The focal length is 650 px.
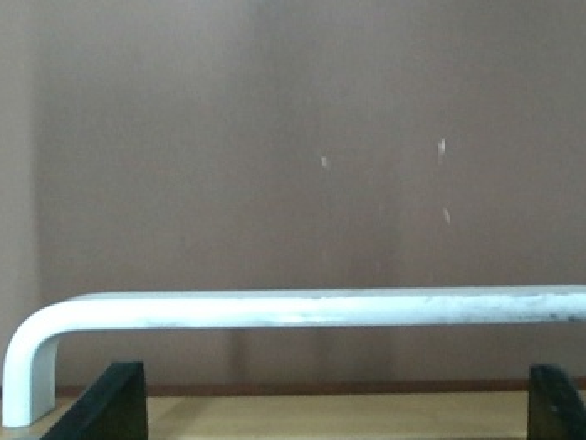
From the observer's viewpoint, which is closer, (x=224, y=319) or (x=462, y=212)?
(x=224, y=319)

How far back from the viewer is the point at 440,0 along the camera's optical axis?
0.934 feet

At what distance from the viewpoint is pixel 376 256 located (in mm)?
307

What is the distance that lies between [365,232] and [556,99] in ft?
0.356

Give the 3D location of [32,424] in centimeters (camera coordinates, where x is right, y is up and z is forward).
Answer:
(-6.6, -5.2, 18.4)

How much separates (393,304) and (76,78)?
207 mm

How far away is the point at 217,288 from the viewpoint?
0.319 meters

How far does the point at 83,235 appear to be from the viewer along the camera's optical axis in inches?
12.76

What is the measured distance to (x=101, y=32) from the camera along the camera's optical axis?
1.009ft

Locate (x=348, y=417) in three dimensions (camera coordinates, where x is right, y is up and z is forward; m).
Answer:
(0.015, -0.050, 0.172)

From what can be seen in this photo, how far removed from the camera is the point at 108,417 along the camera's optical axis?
14.0 cm

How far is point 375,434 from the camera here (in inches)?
6.36

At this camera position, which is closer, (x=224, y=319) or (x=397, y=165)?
(x=224, y=319)

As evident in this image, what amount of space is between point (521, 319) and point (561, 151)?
146 millimetres

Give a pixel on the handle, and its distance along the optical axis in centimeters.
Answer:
[340, 308], 17.7 centimeters

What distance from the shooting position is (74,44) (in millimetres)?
310

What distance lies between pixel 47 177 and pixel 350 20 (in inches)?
6.29

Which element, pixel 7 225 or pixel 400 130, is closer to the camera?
pixel 400 130
